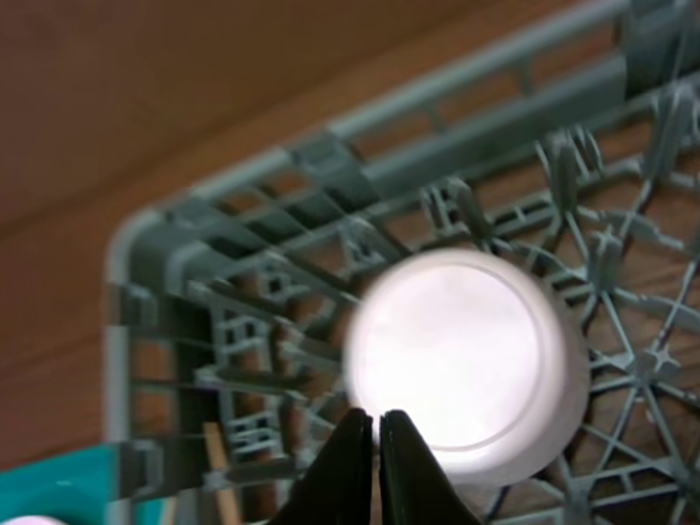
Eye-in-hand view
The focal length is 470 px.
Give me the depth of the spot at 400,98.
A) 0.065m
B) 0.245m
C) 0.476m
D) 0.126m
B)
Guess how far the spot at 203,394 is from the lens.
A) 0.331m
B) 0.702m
A)
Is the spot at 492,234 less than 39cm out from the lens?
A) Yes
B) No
A)
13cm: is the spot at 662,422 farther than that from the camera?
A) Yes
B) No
A)
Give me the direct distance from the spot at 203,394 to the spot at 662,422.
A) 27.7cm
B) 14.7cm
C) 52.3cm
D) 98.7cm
A)
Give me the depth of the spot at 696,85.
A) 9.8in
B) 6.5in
A)
